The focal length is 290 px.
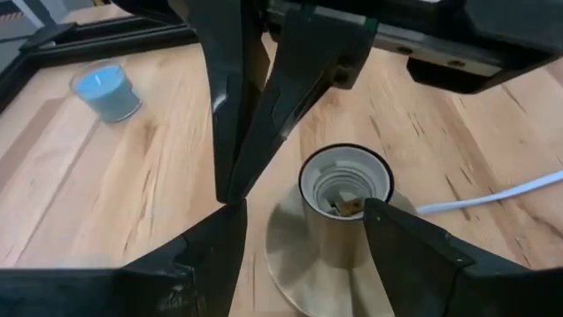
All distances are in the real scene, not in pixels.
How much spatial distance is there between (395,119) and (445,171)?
2.37 inches

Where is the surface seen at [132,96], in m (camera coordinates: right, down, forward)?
(-0.154, -0.064, 0.297)

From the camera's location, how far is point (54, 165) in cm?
27.6

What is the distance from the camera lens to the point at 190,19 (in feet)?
0.354

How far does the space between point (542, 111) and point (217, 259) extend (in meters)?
0.269

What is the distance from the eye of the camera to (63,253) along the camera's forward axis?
8.40 inches

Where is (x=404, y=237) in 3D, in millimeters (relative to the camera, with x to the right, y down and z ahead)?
(34, 22, 78)

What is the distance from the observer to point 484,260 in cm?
6.0

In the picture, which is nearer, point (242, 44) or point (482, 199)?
point (242, 44)

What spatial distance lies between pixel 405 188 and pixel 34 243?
0.933 feet

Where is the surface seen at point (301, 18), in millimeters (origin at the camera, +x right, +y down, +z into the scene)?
(7, -47, 96)

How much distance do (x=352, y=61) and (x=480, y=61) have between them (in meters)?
0.047

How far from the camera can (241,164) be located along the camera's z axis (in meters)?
0.113

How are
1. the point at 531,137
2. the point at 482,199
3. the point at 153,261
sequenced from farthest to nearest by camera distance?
the point at 531,137 > the point at 482,199 > the point at 153,261

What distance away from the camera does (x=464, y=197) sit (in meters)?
0.186

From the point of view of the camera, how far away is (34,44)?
15.52 inches

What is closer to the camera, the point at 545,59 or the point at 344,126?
the point at 545,59

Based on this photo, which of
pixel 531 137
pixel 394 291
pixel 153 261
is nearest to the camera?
pixel 153 261

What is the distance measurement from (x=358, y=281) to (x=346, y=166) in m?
0.075

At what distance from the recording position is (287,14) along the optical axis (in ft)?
0.319

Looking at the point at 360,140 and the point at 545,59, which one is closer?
the point at 545,59

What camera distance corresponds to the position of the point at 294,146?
0.780 ft

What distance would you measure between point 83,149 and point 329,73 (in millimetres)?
276
